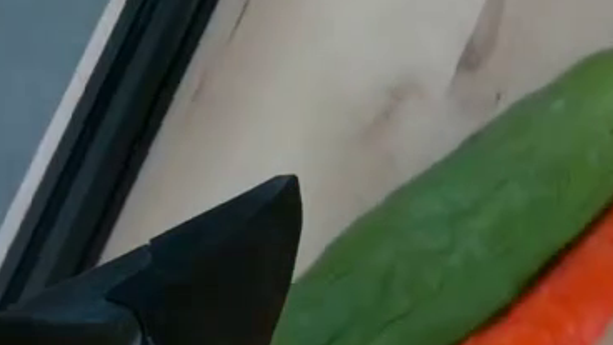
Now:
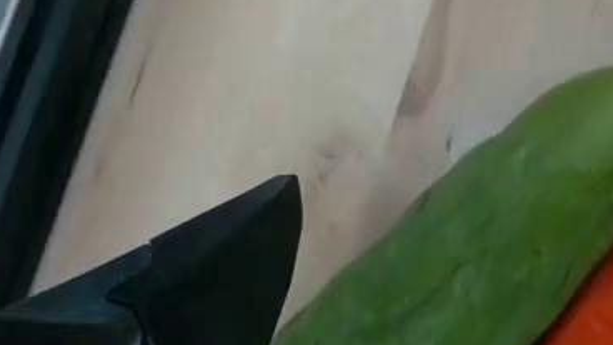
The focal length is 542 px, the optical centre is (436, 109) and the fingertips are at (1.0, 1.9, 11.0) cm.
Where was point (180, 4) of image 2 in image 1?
out of view
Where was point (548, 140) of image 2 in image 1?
[584, 93]
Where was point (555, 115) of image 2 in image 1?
[590, 76]
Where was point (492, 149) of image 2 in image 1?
[538, 96]
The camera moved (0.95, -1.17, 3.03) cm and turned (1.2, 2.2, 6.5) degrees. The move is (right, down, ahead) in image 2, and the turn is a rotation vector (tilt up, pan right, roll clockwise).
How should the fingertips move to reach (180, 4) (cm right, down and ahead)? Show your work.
Same point in image 1: out of view, so can't triangulate
Estimated depth ≈ 17.2 cm
Right of the camera = (x − centre x) × depth / focal length = (180 − 436) × 17.2 / 542 = -8.1 cm
Down from the camera = (y − centre y) × depth / focal length = (4 − 109) × 17.2 / 542 = -3.3 cm
From the fingertips = (right, down, depth) − fingertips = (-8.1, -3.3, 17.2) − (1.0, 1.9, 11.0) = (-9.1, -5.2, 6.2) cm
Between the fingers? no
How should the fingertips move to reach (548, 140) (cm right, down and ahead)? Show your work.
Same point in image 1: (584, 93)
Lens distortion: small
With the camera's turn undone = (584, 93) rotated by (-1.2, -2.2, -6.5) degrees = (560, 89)
Parallax in y = 89 − 140 = -51 px
Pixels from centre = 89 − 109 = -20 px
Depth = (focal length × move down − pixels from centre × move ahead) / parallax = (542 × (-1.17) − (-20) × 3.03) / (-51) = (-634.14 − (-60.6)) / (-51) = -573.54 / (-51) = 11.2 cm
Right of the camera = (x − centre x) × depth / focal length = (548 − 436) × 11.2 / 542 = 2.3 cm
Down from the camera = (y − centre y) × depth / focal length = (140 − 109) × 11.2 / 542 = 0.6 cm
From the fingertips = (right, down, depth) − fingertips = (2.3, 0.6, 11.2) − (1.0, 1.9, 11.0) = (1.3, -1.3, 0.2) cm
Between the fingers? maybe
